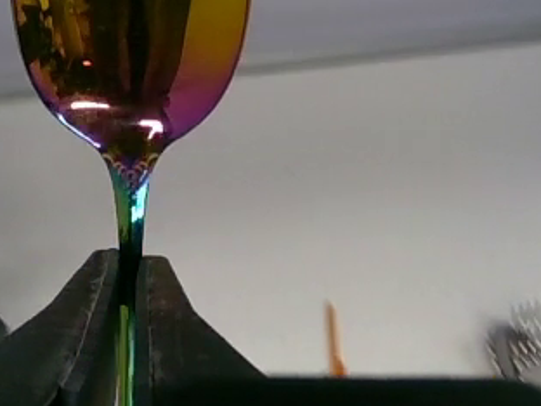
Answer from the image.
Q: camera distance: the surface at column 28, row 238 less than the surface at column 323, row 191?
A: Yes.
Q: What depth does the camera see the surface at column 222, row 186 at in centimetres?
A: Around 51.4 centimeters.
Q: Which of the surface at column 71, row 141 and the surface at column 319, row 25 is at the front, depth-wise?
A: The surface at column 71, row 141.
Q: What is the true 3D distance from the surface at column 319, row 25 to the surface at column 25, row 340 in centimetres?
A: Around 52.2 centimeters.
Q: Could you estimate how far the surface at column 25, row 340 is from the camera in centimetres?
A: Around 9.0 centimeters.
